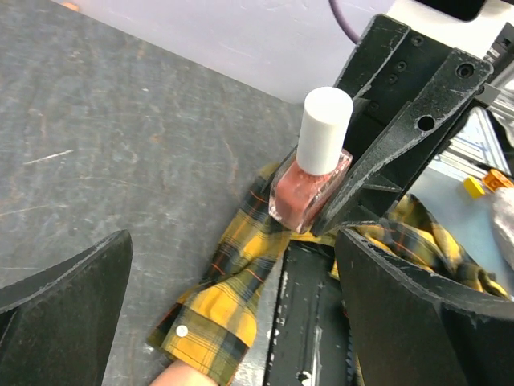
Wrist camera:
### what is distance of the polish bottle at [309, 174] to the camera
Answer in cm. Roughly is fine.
14 centimeters

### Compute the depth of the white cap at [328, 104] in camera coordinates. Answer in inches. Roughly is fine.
4 inches

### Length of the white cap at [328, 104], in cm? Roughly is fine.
3 centimeters

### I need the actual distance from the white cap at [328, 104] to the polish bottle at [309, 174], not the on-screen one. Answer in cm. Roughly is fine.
3 centimeters

